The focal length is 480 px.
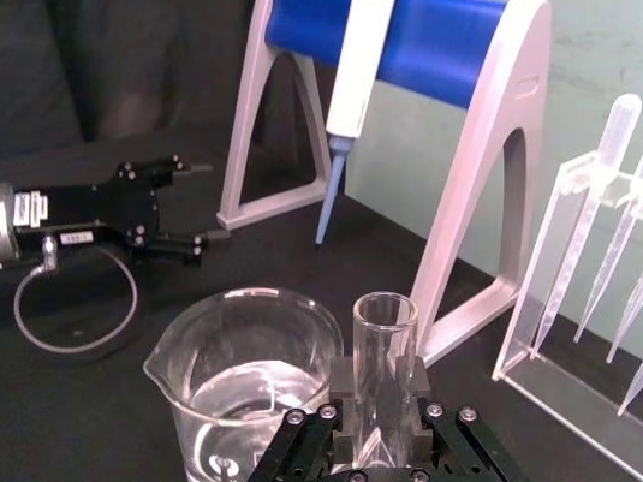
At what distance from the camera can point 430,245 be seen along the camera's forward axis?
34.0 cm

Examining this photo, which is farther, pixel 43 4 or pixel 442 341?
pixel 43 4

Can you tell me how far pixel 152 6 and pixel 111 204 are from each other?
47.9 cm

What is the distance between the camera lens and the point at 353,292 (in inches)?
18.58

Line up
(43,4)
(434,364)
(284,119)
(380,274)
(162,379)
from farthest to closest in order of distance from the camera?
(284,119)
(43,4)
(380,274)
(434,364)
(162,379)

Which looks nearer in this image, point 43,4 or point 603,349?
point 603,349

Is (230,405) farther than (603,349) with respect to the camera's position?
No

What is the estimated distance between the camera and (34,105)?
668 mm

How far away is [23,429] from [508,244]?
403 millimetres

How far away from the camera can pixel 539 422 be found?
34.9 cm

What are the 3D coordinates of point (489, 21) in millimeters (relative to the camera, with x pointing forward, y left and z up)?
(291, -107, 140)

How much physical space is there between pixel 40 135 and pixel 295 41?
45.9cm

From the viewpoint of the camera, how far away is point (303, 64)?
510mm

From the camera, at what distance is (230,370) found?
0.973 ft

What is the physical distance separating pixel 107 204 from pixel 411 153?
2.125 ft

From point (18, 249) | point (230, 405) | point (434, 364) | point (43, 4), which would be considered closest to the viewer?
point (230, 405)

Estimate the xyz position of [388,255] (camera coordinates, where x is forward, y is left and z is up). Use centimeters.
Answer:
(52.2, -7.5, -1.6)

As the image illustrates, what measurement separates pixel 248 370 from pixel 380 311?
18.1cm

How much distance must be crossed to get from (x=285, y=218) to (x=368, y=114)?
452 mm

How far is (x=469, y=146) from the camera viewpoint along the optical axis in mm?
302

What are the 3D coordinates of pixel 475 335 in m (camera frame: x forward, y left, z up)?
(0.423, -0.138, -0.085)

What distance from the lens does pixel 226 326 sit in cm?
28.1

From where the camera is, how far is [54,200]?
0.356 meters
